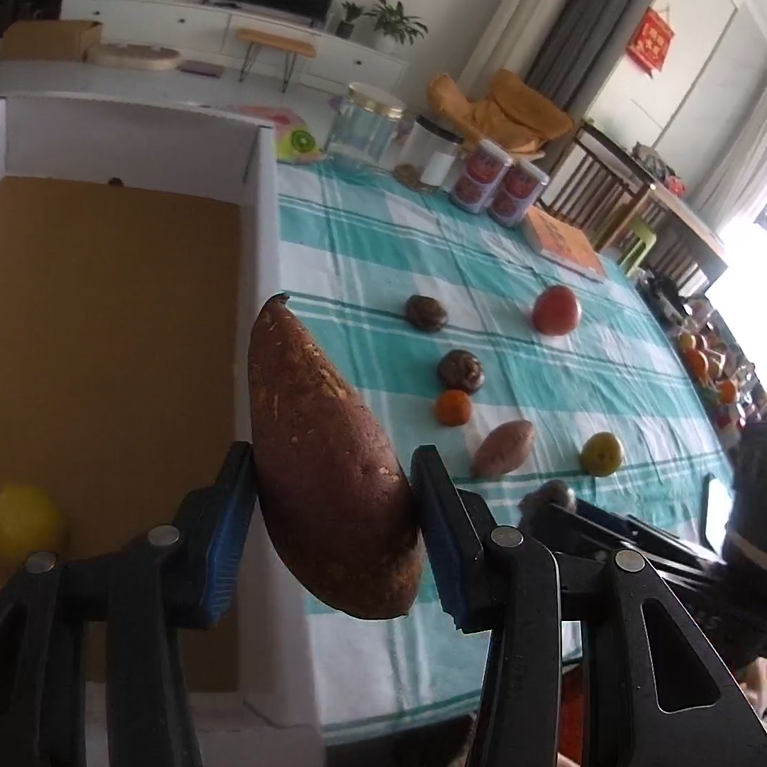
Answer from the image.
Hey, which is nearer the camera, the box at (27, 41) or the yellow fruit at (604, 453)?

the yellow fruit

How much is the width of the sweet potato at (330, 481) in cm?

3.5 centimetres

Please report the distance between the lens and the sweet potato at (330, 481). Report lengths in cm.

9.7 centimetres

